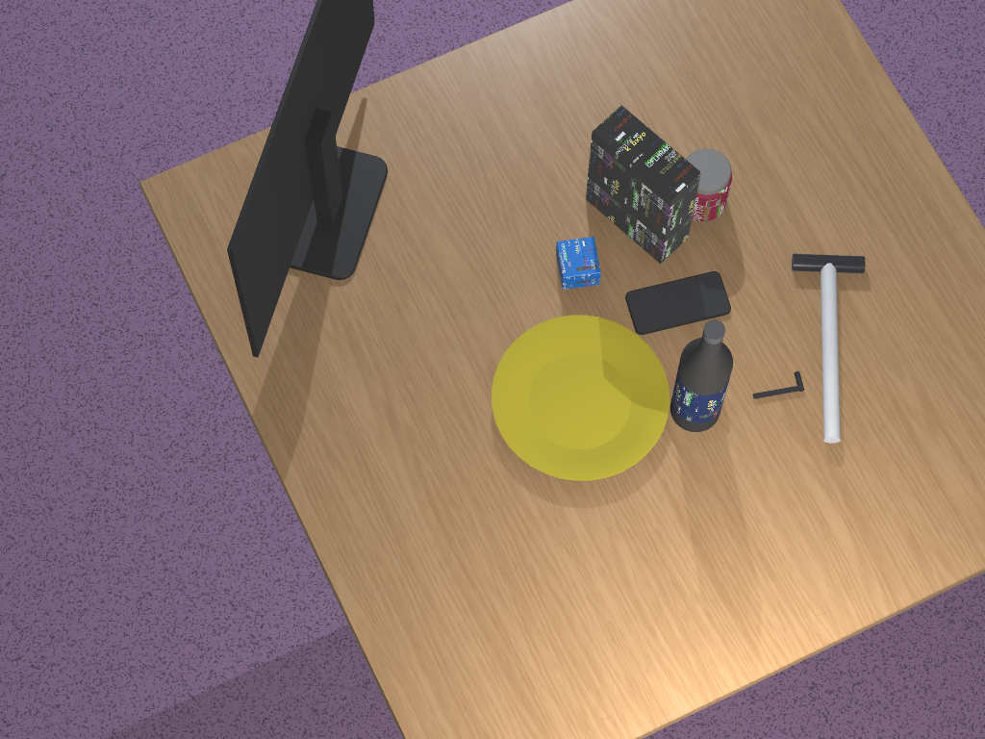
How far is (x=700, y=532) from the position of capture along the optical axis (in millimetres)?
3289

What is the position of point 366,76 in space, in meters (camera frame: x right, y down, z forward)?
(-0.249, -0.582, 4.421)

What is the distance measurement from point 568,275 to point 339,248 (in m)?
0.360

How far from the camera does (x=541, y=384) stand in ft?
11.068

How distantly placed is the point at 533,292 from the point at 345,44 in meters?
0.474

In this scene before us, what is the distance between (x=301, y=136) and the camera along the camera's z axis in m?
3.200

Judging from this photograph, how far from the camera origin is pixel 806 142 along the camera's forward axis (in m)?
3.538

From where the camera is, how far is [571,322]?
339.6cm

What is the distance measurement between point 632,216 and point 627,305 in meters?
0.138

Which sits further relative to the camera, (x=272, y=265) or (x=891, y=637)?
(x=891, y=637)

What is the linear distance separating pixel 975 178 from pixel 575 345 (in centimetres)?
129.5

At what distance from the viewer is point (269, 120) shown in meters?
4.382

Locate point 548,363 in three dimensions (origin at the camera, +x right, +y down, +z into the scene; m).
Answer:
(0.086, -0.010, 3.387)

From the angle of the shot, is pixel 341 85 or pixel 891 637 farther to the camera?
pixel 891 637

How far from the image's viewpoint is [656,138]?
3.288 metres

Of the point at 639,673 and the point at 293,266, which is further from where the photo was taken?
the point at 293,266

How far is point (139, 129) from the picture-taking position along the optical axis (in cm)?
437.3
